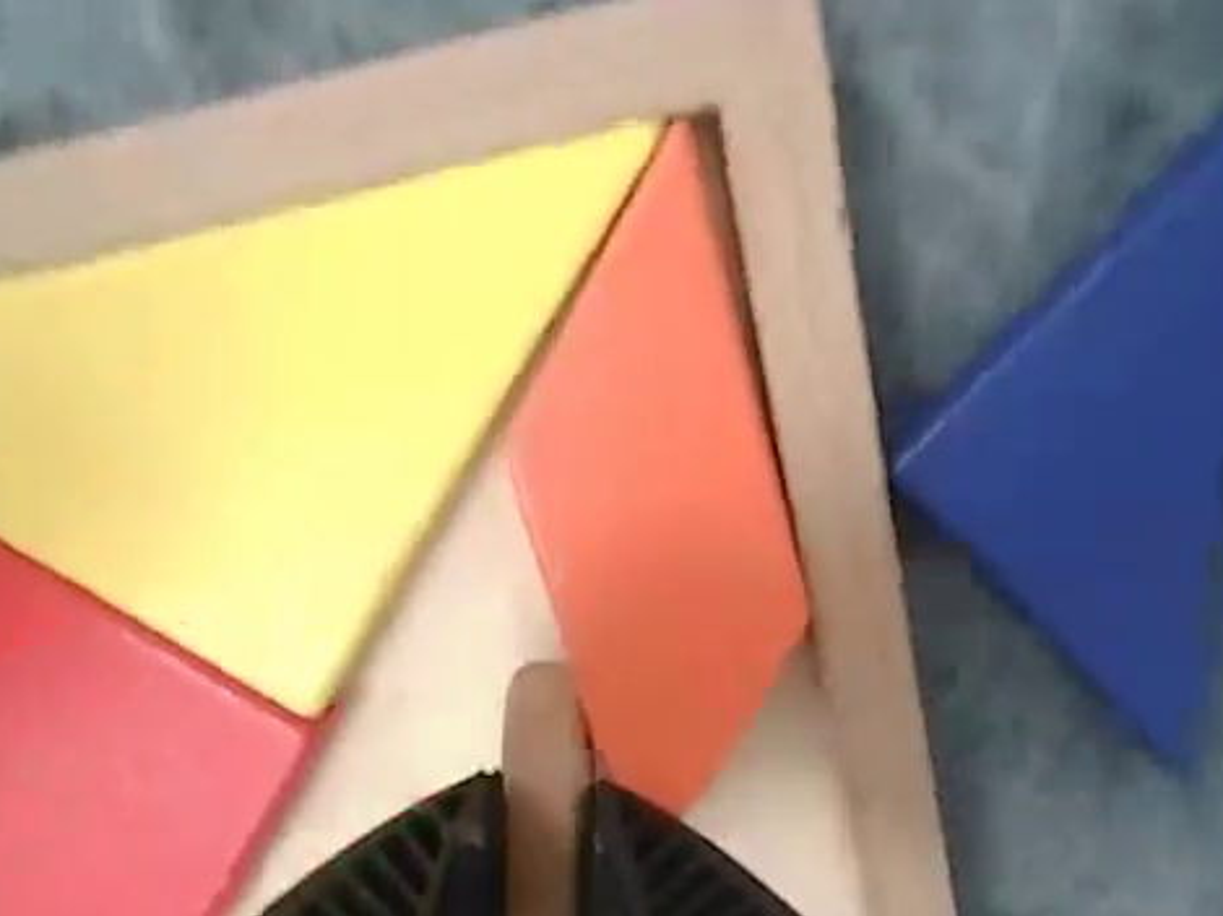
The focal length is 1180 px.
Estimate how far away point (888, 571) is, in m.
0.120
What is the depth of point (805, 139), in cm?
10.8
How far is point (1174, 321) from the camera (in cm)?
11.2
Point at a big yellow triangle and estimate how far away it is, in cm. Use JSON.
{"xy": [235, 391], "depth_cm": 11.9}
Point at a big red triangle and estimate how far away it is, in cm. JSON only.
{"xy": [14, 781], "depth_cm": 13.3}
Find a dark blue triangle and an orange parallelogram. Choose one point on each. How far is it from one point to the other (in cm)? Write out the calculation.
Dark blue triangle: at (1115, 498), depth ≈ 11.7 cm
Orange parallelogram: at (662, 519), depth ≈ 12.0 cm
Gap across the image ≈ 4.4 cm
Depth gap = 12.0 - 11.7 = 0.3 cm
Straight-line distance = √(gap across the image² + depth gap²) = √(4.4² + 0.3²) = 4.4 cm
